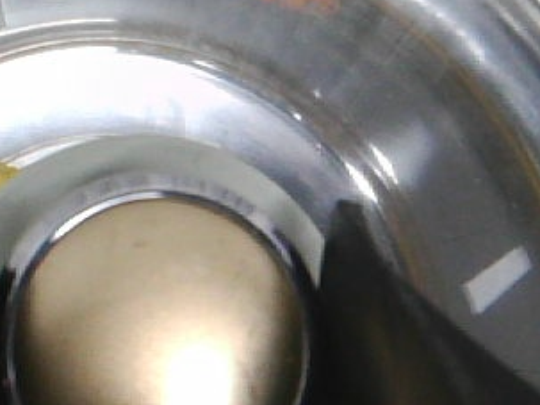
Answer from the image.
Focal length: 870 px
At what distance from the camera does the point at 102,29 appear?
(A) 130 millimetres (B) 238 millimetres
(B)
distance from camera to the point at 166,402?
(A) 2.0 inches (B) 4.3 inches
(B)
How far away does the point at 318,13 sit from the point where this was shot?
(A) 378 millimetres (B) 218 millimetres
(B)
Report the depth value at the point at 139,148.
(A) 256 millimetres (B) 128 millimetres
(B)
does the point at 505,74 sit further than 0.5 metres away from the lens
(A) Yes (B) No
(B)
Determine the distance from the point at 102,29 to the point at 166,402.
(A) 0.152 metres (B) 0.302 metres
(A)
